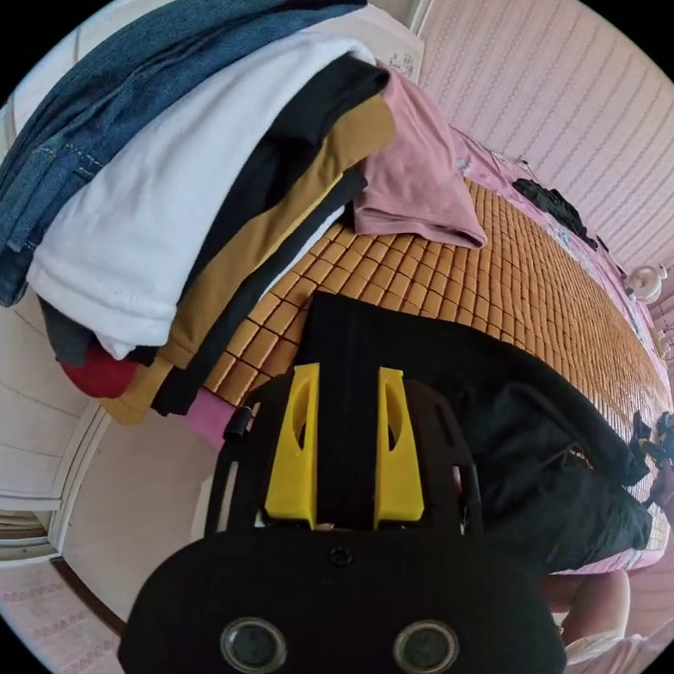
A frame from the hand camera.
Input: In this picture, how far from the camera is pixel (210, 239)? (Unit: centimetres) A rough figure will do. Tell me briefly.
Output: Seen from the camera, pixel (210, 239) lies at a depth of 11 cm.
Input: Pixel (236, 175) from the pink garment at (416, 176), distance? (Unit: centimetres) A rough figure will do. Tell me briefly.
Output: The segment joining pixel (236, 175) and the pink garment at (416, 176) has a length of 30 cm.
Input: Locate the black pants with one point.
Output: (485, 408)
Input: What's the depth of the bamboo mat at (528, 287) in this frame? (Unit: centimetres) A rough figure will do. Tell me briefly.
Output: The camera is separated from the bamboo mat at (528, 287) by 39 cm.
